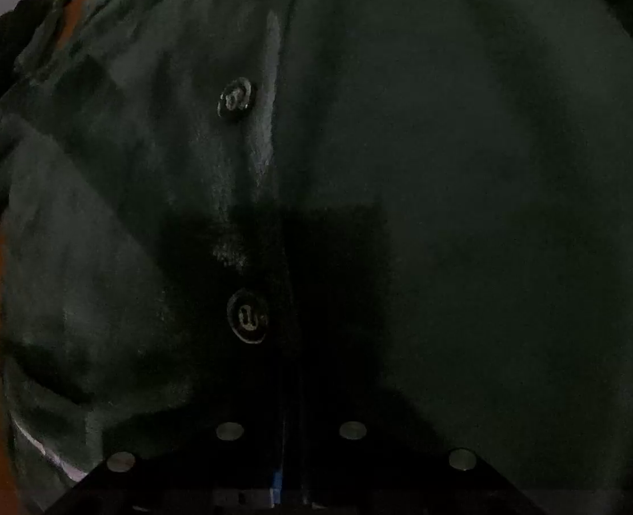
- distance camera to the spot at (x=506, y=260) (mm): 107
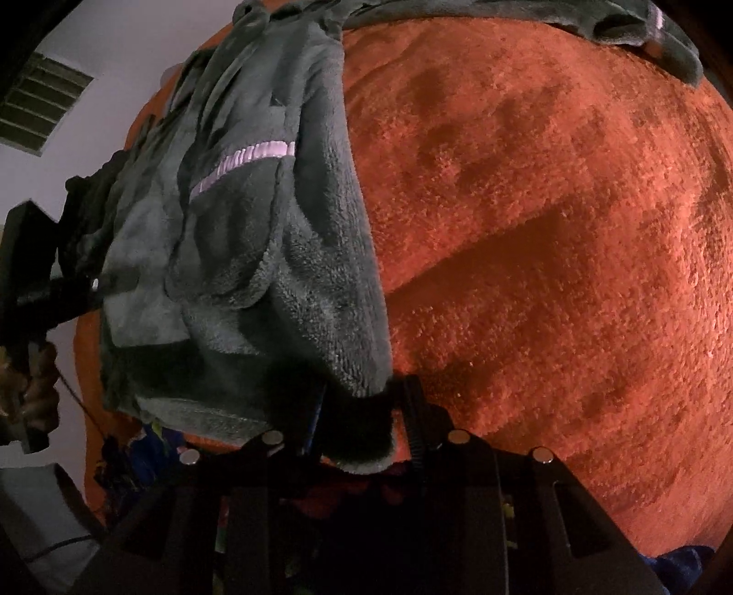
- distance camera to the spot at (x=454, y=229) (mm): 152
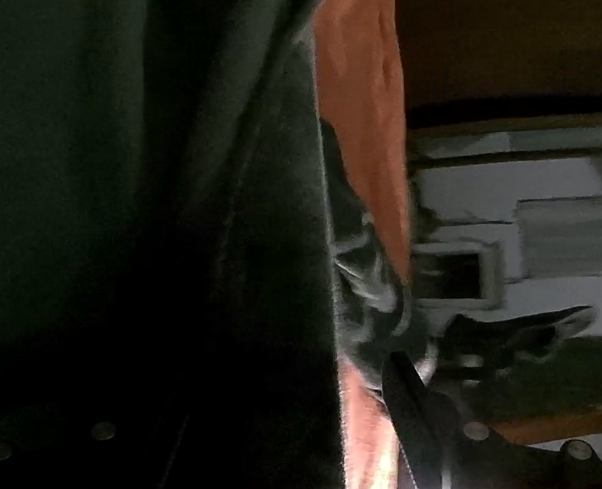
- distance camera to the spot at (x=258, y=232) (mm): 124
